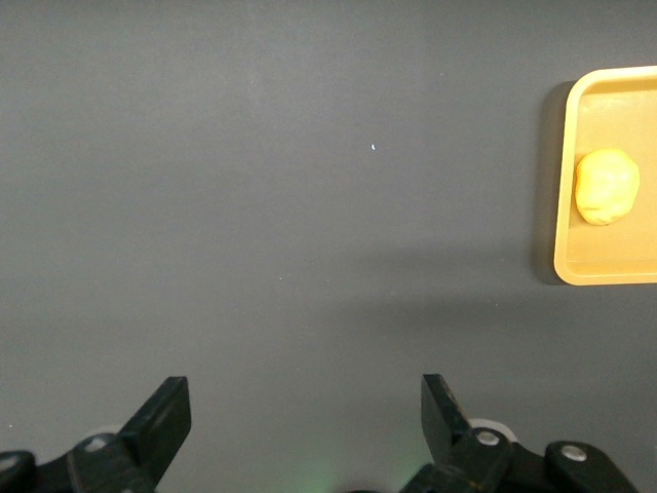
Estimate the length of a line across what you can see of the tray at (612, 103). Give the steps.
Actual span ≈ 26.4 cm
Edge pixels: (605, 70), (605, 283)
Span in pixels = 283 - 70 = 213 px
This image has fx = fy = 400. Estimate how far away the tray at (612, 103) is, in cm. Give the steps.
Distance from the camera = focal length · actual span / span in pixels = 400 · 26.4 / 213 = 49.6 cm
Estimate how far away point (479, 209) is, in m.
0.530
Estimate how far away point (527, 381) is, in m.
0.589
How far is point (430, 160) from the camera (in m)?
0.518
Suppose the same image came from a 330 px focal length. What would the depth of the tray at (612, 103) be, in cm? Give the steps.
Distance from the camera = focal length · actual span / span in pixels = 330 · 26.4 / 213 = 40.9 cm
